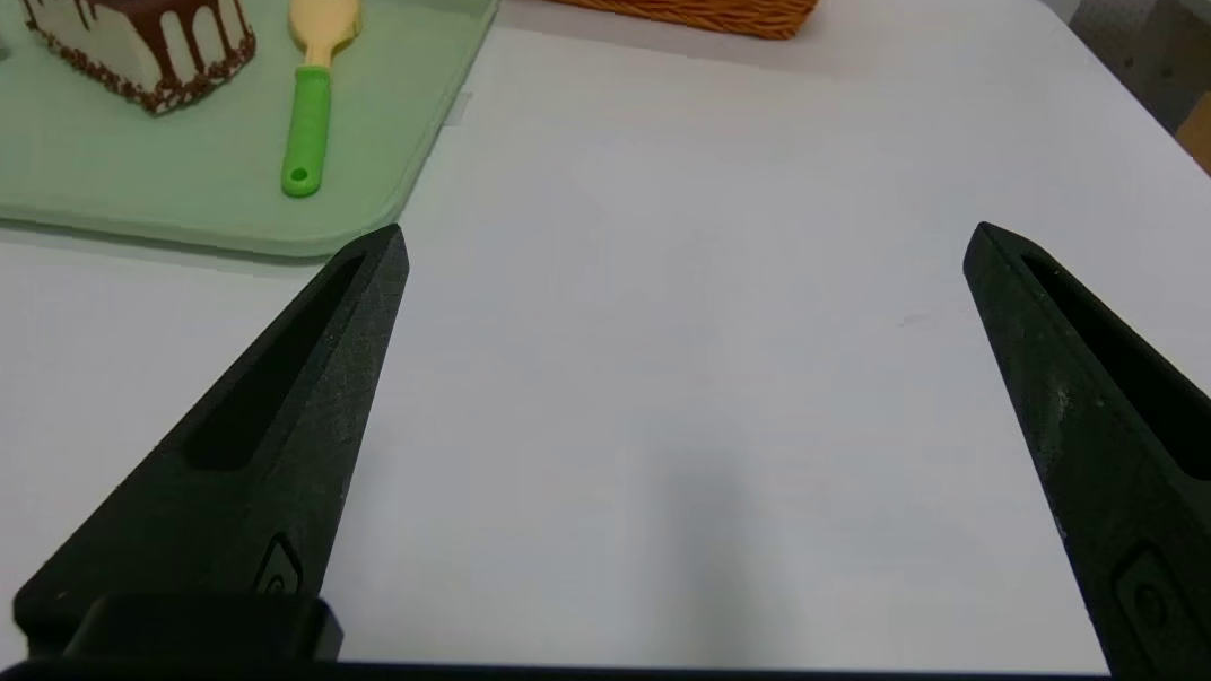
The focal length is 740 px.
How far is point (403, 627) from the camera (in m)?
0.172
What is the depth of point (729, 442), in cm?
22.1
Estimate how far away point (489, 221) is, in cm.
28.3
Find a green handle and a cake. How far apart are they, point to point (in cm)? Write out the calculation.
Green handle: at (305, 148), depth: about 28.7 cm
Cake: at (130, 10), depth: about 27.8 cm
Offset in the image plane: about 8.3 cm
Depth offset = 28.7 - 27.8 = 0.9 cm
Distance = sqrt(offset in the image plane^2 + depth offset^2) = sqrt(8.3^2 + 0.9^2) = 8.3 cm
